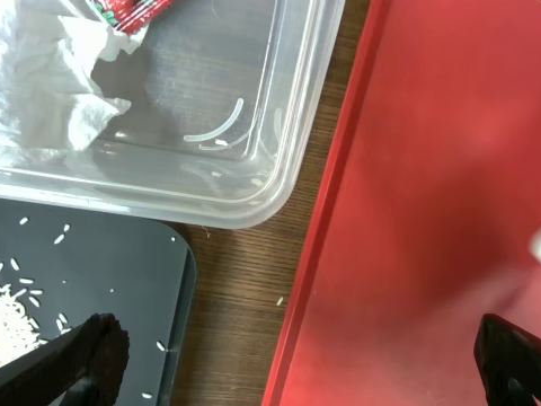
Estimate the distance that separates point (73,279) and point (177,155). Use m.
Around 0.093 m, point to point.

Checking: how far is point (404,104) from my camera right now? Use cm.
Approximately 21.1 cm.

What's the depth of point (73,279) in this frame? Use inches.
Point (73,279) sits about 8.6 in away.

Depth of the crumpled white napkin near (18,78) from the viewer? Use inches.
The depth is 7.4 in.

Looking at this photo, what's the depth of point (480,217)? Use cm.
About 22.9 cm.

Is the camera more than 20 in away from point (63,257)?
no

